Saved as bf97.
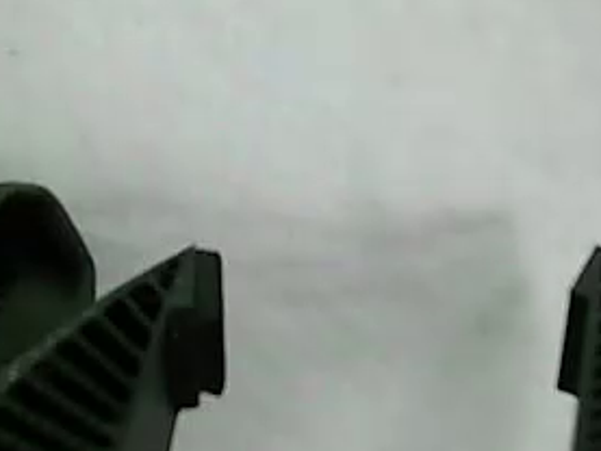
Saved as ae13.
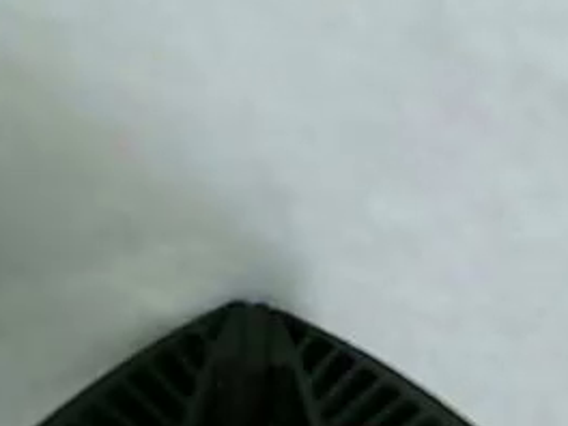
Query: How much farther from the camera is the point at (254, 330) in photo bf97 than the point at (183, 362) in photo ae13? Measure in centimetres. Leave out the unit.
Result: 3.0
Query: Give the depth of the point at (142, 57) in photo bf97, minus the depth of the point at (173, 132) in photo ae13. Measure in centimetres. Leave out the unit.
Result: 2.0
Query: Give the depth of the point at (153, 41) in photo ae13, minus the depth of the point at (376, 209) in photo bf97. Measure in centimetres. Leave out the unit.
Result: -2.2
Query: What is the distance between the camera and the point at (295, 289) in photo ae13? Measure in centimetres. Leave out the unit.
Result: 13.9
